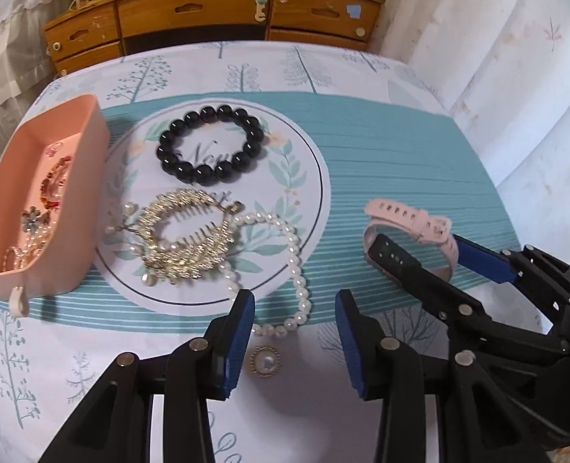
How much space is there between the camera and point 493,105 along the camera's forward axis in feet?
0.996

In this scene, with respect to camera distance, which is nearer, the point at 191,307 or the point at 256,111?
the point at 191,307

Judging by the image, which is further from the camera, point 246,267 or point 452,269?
point 246,267

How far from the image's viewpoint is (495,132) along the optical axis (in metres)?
0.321

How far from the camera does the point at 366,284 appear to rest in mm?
164

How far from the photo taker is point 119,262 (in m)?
0.148

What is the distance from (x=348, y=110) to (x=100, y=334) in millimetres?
301

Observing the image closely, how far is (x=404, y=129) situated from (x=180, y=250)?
25.9 cm

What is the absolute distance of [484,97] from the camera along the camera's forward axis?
1.039ft

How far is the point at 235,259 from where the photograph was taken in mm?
161

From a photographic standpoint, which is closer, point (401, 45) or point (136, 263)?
point (136, 263)

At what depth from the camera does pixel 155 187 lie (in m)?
0.177

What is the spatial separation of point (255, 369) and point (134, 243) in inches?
4.57

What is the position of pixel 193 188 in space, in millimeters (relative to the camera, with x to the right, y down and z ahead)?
(-68, -32, 180)

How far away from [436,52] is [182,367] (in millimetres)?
663

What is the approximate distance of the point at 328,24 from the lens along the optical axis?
59.5cm

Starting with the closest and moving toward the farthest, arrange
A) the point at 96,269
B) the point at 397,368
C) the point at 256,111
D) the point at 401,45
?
the point at 397,368 < the point at 96,269 < the point at 256,111 < the point at 401,45

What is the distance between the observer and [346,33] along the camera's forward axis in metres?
0.626

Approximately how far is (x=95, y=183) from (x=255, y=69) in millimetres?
224

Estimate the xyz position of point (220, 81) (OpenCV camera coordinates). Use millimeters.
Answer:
(-75, -170, 247)

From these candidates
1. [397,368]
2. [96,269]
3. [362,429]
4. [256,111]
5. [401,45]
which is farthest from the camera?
[401,45]

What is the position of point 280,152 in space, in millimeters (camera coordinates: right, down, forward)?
(-4, -66, 206)

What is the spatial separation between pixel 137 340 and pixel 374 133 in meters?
0.271
